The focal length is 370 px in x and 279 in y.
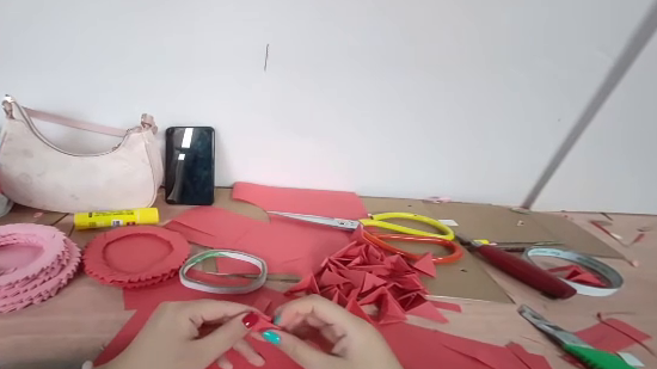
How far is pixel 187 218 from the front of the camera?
0.517 meters

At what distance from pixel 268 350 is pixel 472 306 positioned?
0.804ft

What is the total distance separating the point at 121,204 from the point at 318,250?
274 mm

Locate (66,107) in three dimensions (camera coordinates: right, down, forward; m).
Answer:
(-0.400, -0.162, 0.493)

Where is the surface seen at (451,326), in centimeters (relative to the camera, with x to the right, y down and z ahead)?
(10.6, 17.8, 43.6)

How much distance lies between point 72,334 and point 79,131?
0.393 meters

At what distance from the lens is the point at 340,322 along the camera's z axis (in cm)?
29.9

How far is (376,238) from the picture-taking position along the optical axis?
0.529 m

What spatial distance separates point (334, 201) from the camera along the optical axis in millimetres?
623

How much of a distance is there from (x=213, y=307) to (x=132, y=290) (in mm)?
140

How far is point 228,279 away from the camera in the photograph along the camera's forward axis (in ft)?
1.367

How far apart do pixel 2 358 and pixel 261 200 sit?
1.331ft

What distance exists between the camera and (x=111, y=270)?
36.9 centimetres

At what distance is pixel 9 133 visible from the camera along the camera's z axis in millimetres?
395

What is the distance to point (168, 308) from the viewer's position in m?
0.270

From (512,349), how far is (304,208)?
0.932ft

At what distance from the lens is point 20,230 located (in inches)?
14.66

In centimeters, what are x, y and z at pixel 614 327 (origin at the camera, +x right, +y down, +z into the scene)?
(25.3, 18.0, 49.6)
